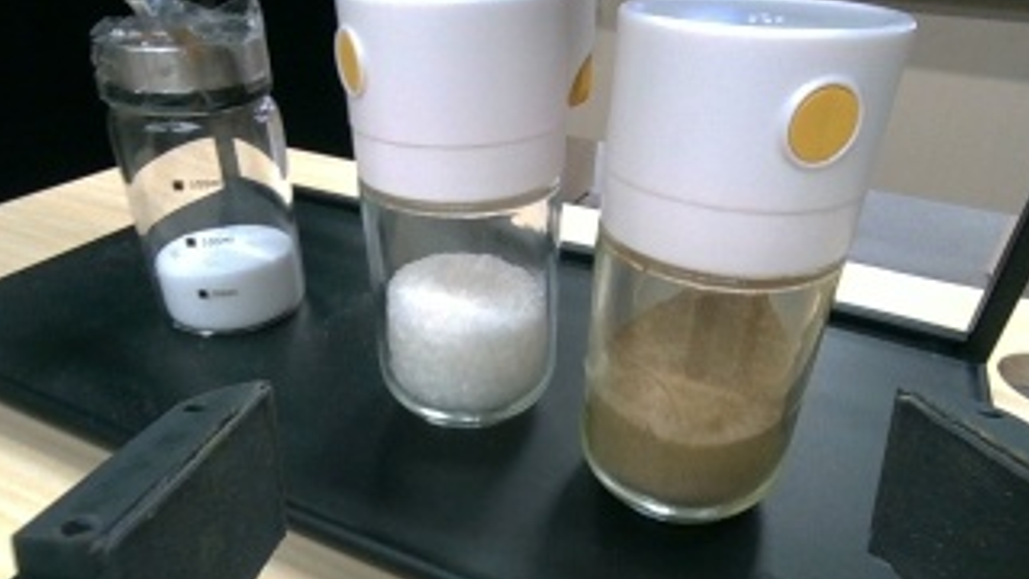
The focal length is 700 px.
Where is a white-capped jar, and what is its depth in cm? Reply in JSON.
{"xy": [754, 72], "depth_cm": 12.8}
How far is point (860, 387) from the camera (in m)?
0.259
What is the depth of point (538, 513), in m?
0.204
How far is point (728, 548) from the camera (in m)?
0.194
